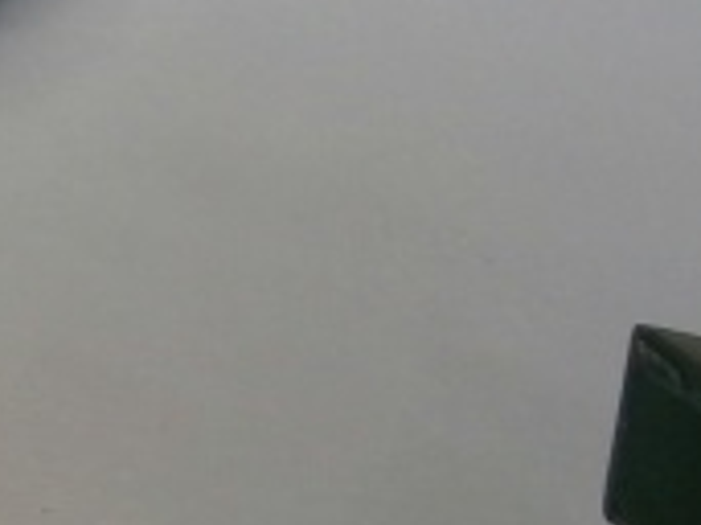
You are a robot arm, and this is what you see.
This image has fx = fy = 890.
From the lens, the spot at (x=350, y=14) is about 286 mm away.
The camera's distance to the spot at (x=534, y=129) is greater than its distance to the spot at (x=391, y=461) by 62 mm.
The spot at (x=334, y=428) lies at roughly 202 mm from the camera.
